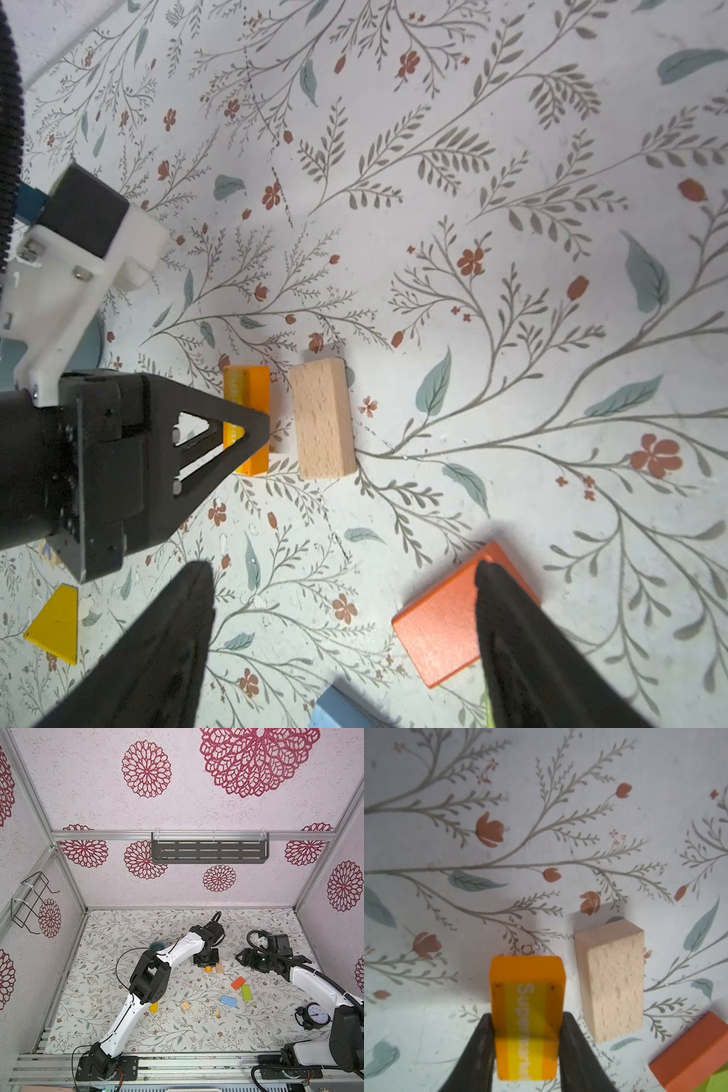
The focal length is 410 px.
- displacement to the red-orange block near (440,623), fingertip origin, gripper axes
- 4.4 centimeters to the right; 9.2 centimeters down; 4.9 centimeters forward
